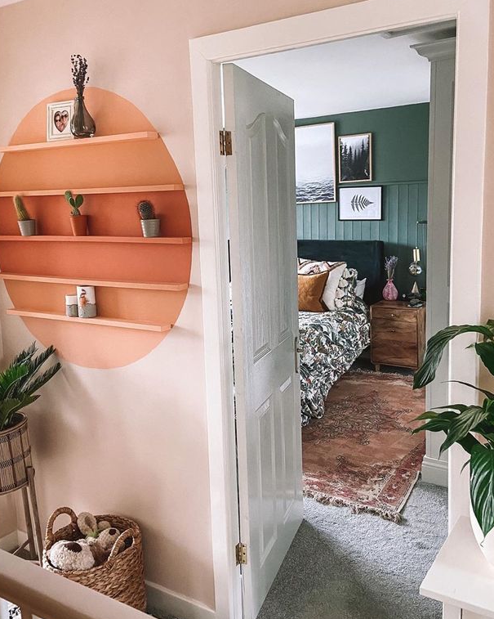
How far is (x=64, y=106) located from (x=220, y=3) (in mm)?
741

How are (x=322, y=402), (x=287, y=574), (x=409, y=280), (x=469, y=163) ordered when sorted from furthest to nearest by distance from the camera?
(x=409, y=280)
(x=322, y=402)
(x=287, y=574)
(x=469, y=163)

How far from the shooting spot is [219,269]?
2.09m

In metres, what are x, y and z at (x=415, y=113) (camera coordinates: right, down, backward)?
(1.49, -1.73, -5.35)

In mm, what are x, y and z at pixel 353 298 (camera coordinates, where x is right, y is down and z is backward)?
(961, -95, -5433)

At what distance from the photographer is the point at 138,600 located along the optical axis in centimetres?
235

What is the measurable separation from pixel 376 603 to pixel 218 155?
1.90 metres

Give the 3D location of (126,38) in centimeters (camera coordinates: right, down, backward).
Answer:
(-42, -95, -213)

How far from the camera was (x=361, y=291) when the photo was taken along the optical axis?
5.66 m

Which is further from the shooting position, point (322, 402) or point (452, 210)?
point (322, 402)

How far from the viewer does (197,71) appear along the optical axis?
199cm

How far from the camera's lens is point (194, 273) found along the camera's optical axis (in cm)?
214

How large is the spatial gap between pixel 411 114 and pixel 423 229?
1.02m

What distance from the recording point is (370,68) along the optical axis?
12.8ft

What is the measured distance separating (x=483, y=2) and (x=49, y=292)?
1916mm

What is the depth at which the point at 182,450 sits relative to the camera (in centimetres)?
231

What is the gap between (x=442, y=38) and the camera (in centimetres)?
299

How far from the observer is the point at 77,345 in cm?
252

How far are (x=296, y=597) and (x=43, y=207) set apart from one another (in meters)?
1.96

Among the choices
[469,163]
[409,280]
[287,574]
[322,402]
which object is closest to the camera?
[469,163]

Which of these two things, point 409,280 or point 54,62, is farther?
point 409,280

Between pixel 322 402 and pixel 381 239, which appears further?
pixel 381 239

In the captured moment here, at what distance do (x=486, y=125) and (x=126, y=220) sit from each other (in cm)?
131
